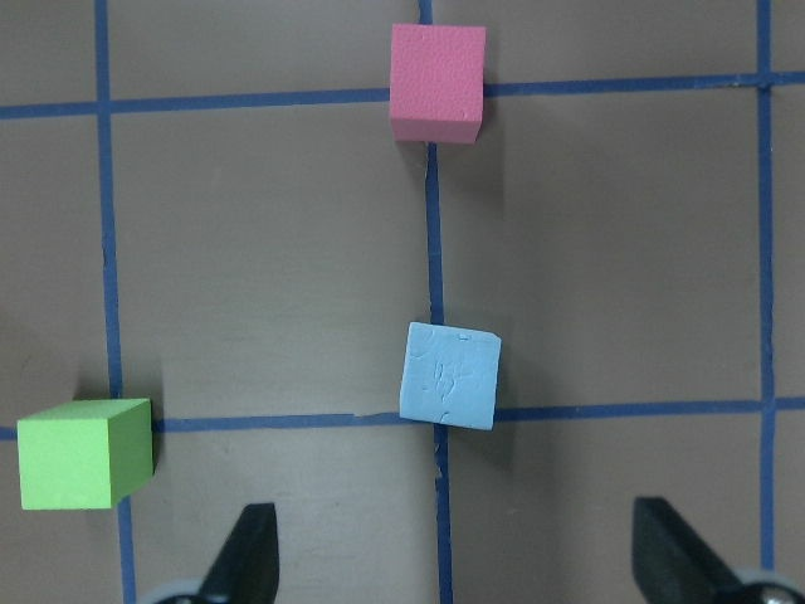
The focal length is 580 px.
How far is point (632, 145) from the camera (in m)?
0.422
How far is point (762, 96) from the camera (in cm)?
41.8
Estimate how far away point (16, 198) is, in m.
0.432
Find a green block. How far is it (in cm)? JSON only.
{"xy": [84, 449], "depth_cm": 37.5}
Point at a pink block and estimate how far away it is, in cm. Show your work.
Pixel: (437, 59)
Edge pixels: (434, 141), (438, 26)
Span in pixels = sqrt((438 - 434)^2 + (141 - 26)^2) = 115 px
Actual span: about 7.4 cm
Distance from the camera = focal length * actual span / span in pixels = 580 * 7.4 / 115 = 37.3 cm
